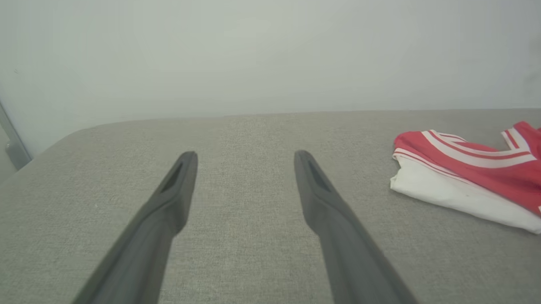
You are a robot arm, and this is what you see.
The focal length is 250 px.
the surface at (176,23) or the surface at (358,169) in front:
the surface at (358,169)
the surface at (62,54) range from camera:
0.566 metres
the surface at (1,72) farther than the surface at (258,228) by:
0.325 metres
the surface at (150,14) distance from lens:
0.535 metres
